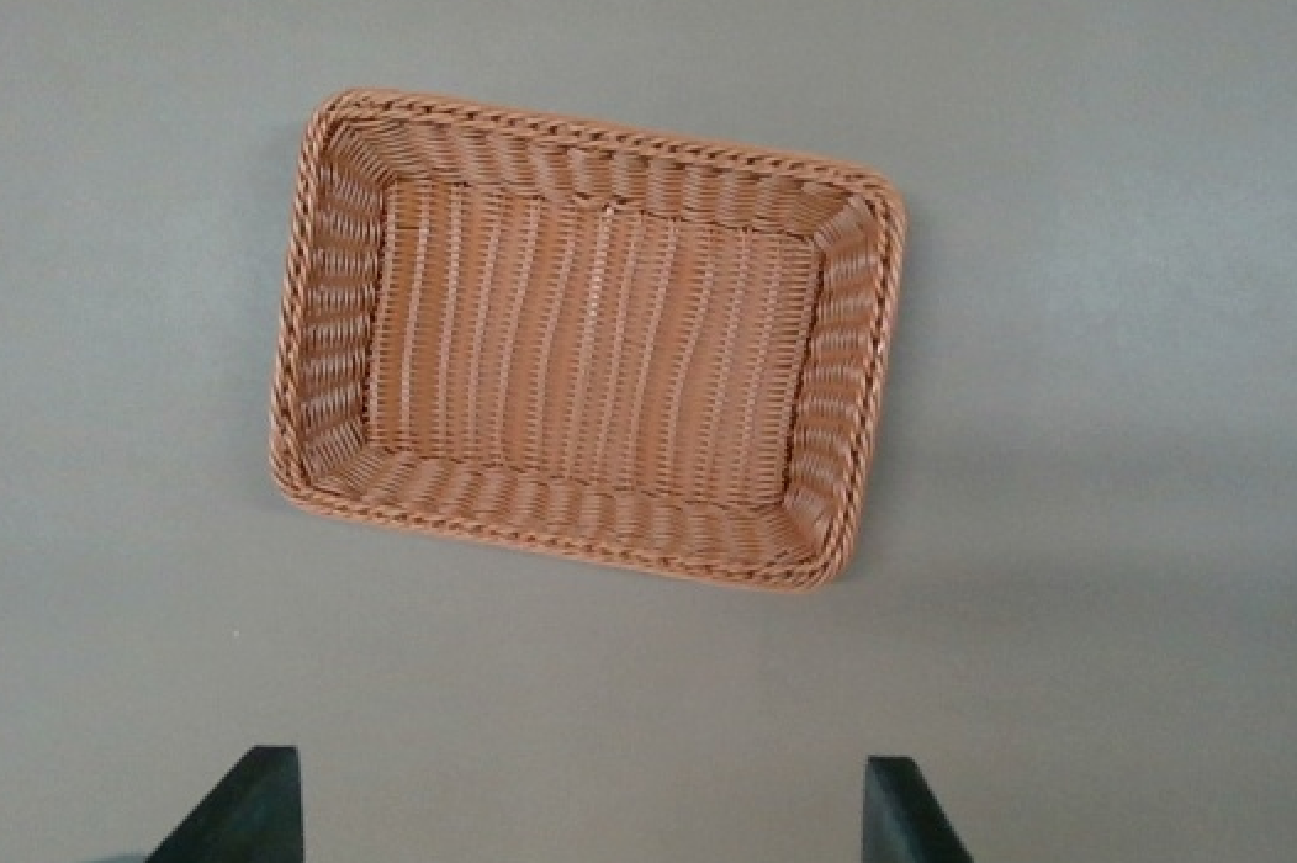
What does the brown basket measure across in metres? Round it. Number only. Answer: 0.34
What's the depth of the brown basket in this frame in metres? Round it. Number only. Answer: 0.60
